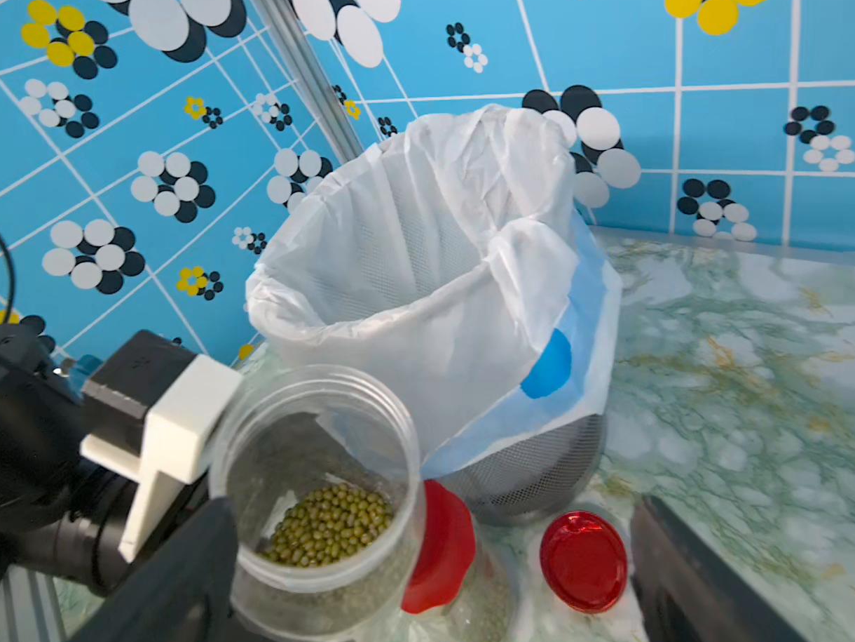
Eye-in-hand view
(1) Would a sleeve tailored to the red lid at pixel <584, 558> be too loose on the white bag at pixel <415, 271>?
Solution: no
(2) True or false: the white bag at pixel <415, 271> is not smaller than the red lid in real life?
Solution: true
